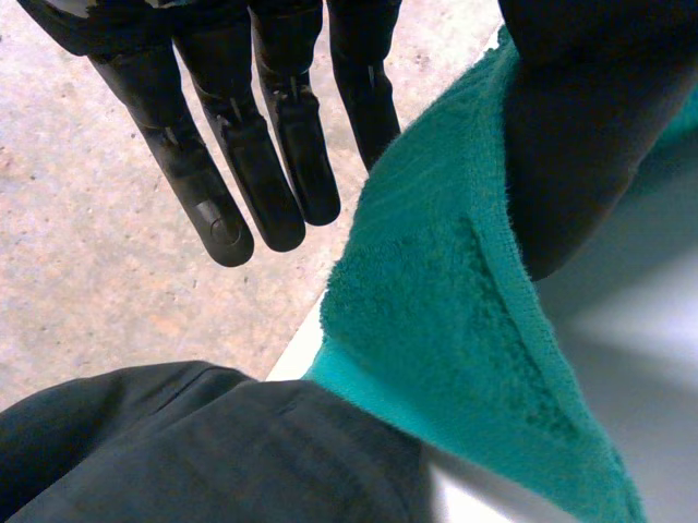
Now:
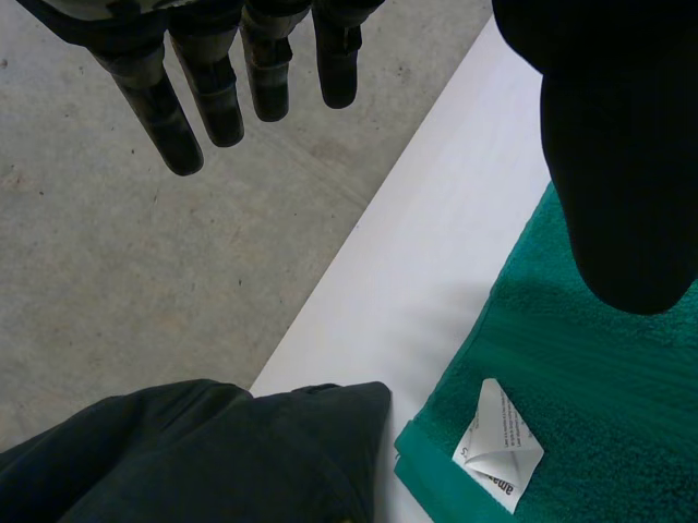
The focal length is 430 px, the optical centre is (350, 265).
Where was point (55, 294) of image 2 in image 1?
[43, 288]
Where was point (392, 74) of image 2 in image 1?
[409, 62]
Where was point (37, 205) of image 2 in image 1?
[28, 190]
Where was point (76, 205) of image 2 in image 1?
[71, 191]
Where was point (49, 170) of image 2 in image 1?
[42, 153]
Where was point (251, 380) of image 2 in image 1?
hidden
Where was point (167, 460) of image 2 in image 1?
[145, 455]
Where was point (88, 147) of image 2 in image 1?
[86, 130]
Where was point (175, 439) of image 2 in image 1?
[158, 430]
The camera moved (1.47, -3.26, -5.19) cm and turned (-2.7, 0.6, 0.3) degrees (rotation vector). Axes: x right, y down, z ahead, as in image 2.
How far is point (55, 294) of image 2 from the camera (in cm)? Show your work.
Same point in image 1: (43, 288)
Lens distortion: small
Corrected for the turn = (43, 288) rotated by (2.7, -0.6, -0.3) degrees = (37, 269)
Shift in y = 269 − 294 = -25 px
Pixels from centre = 269 − 265 = 4 px
Depth = (focal length × move down − pixels from centre × move ahead) ÷ shift = (430 × (-3.26) − 4 × (-5.19)) ÷ (-25) = (-1401.8 − (-20.76)) ÷ (-25) = -1381.04 ÷ (-25) = 55.2 cm
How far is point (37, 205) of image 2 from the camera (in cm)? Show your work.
Same point in image 1: (28, 190)
Lens distortion: small
Corrected for the turn = (28, 190) rotated by (2.7, -0.6, -0.3) degrees = (17, 170)
Shift in y = 170 − 205 = -35 px
Pixels from centre = 170 − 265 = -95 px
Depth = (focal length × move down − pixels from centre × move ahead) ÷ shift = (430 × (-3.26) − (-95) × (-5.19)) ÷ (-35) = (-1401.8 − 493.05) ÷ (-35) = -1894.85 ÷ (-35) = 54.1 cm
